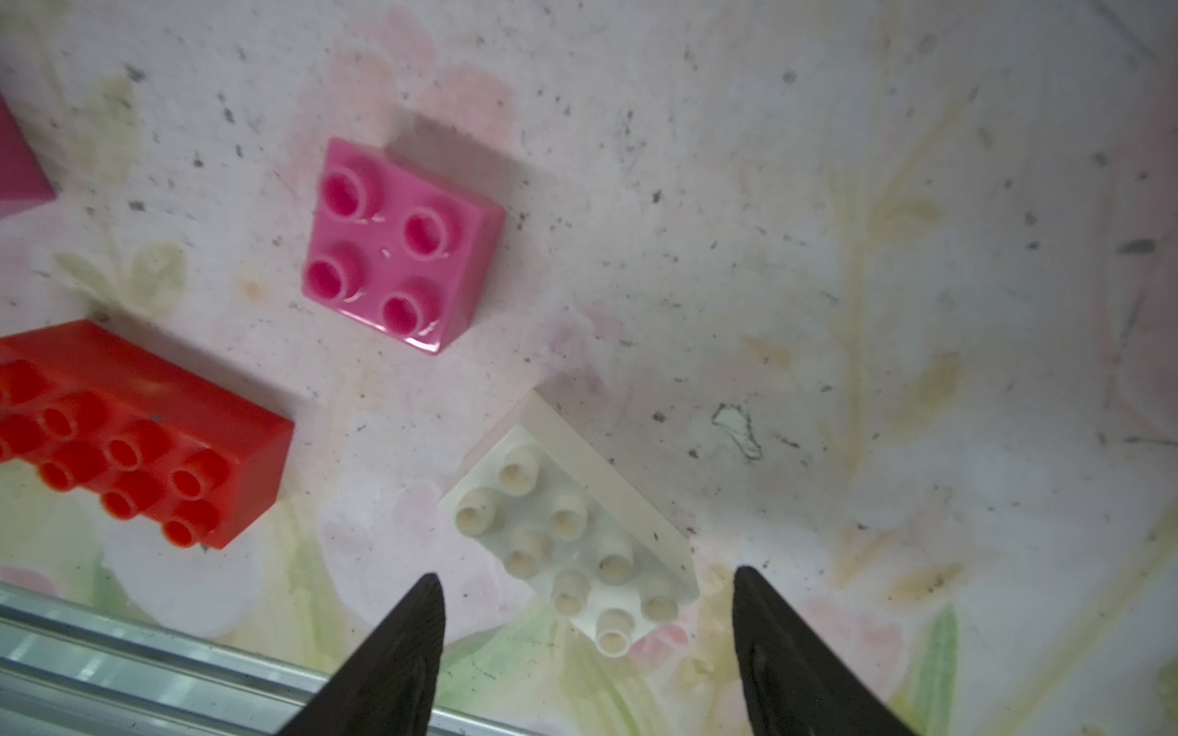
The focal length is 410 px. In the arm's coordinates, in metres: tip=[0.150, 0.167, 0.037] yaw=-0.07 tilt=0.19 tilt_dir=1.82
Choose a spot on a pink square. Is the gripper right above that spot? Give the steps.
Pink square: pixel (399, 245)
Where the gripper would land: (588, 569)
Error right in the picture ≈ -0.039 m
Error up in the picture ≈ 0.072 m
Picture right, in the arm's axes = (cos(yaw), sin(yaw)) = (cos(-0.07), sin(-0.07)) = (0.998, -0.070)
Picture up, in the arm's axes = (-sin(yaw), cos(yaw)) = (0.070, 0.998)
Move = error right × picture right + error up × picture up = -0.039 × (0.998, -0.070) + 0.072 × (0.070, 0.998) = (-0.034, 0.075) m
New position = tip + move = (0.150, 0.167) + (-0.034, 0.075) = (0.116, 0.242) m
Distance to move = √((-0.034)² + 0.075²) = 0.082 m
Lined up (within 0.02 m)? 0.082 ≥ 0.02, so no
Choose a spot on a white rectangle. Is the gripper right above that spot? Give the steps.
White rectangle: pixel (573, 542)
Where the gripper would land: (588, 569)
Error right in the picture ≈ -0.004 m
Error up in the picture ≈ 0.007 m
Picture right, in the arm's axes = (cos(yaw), sin(yaw)) = (cos(-0.07), sin(-0.07)) = (0.998, -0.070)
Picture up, in the arm's axes = (-sin(yaw), cos(yaw)) = (0.070, 0.998)
Move = error right × picture right + error up × picture up = -0.004 × (0.998, -0.070) + 0.007 × (0.070, 0.998) = (-0.004, 0.007) m
New position = tip + move = (0.150, 0.167) + (-0.004, 0.007) = (0.146, 0.174) m
Distance to move = √((-0.004)² + 0.007²) = 0.008 m
Lined up (within 0.02 m)? 0.008 < 0.02, so yes
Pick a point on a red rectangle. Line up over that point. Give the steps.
Red rectangle: pixel (135, 440)
Where the gripper would land: (588, 569)
Error right in the picture ≈ -0.109 m
Error up in the picture ≈ 0.029 m
Picture right, in the arm's axes = (cos(yaw), sin(yaw)) = (cos(-0.07), sin(-0.07)) = (0.998, -0.070)
Picture up, in the arm's axes = (-sin(yaw), cos(yaw)) = (0.070, 0.998)
Move = error right × picture right + error up × picture up = -0.109 × (0.998, -0.070) + 0.029 × (0.070, 0.998) = (-0.107, 0.037) m
New position = tip + move = (0.150, 0.167) + (-0.107, 0.037) = (0.043, 0.204) m
Distance to move = √((-0.107)² + 0.037²) = 0.113 m
Already lined up (within 0.02 m)? 0.113 ≥ 0.02, so no
